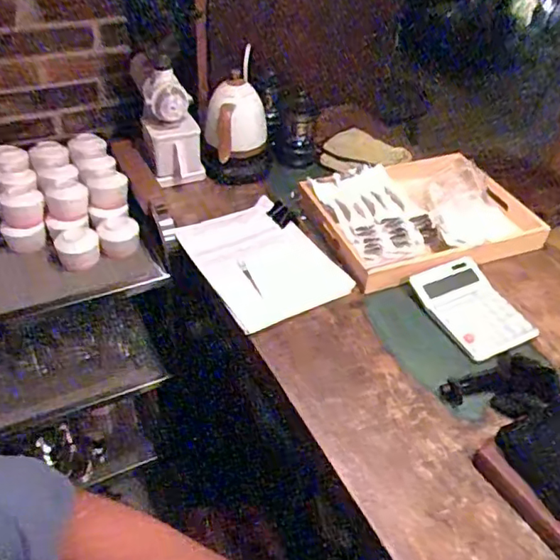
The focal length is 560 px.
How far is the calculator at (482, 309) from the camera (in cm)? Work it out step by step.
Endpoints: (433, 267), (509, 350)
Real span ≈ 19.3 cm
Span in the image = √((509 − 433)² + (350 − 267)²) = 113 px
Distance from the camera = focal length × real span / span in the image = 560 × 19.3 / 113 = 95.6 cm
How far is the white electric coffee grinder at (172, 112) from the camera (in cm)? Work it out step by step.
Endpoints: (144, 52), (171, 186)
Real span ≈ 28.8 cm
Span in the image = √((171 − 144)² + (186 − 52)²) = 137 px
Distance from the camera = focal length × real span / span in the image = 560 × 28.8 / 137 = 117.7 cm
